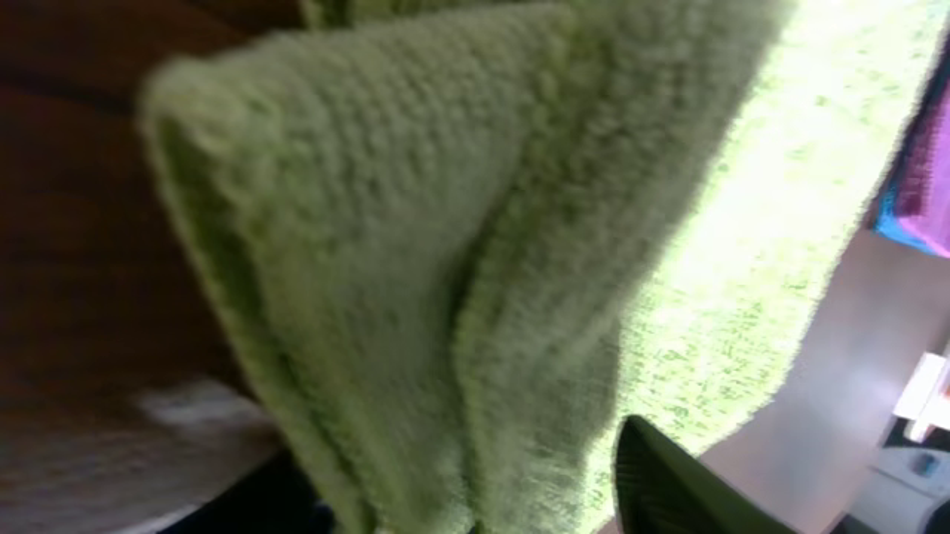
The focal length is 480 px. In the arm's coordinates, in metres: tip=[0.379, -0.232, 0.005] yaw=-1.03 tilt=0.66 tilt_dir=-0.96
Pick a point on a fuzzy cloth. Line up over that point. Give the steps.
Fuzzy cloth: pixel (444, 223)
Spot straight below the gripper: (473, 438)
Gap right in the picture ≈ -0.006 m
Gap up in the picture ≈ 0.047 m
Picture right, in the arm's axes = (cos(yaw), sin(yaw)) = (cos(-1.03), sin(-1.03)) = (0.515, -0.857)
Picture up, in the arm's axes = (-sin(yaw), cos(yaw)) = (0.857, 0.515)
Move = gap right × picture right + gap up × picture up = -0.006 × (0.515, -0.857) + 0.047 × (0.857, 0.515) = (0.037, 0.029) m
Target = tip + move = (0.379, -0.232) + (0.037, 0.029) = (0.416, -0.203) m
Length of the move = √(0.037² + 0.029²) = 0.047 m
Lined up before moving (within 0.02 m)? 0.047 ≥ 0.02, so no
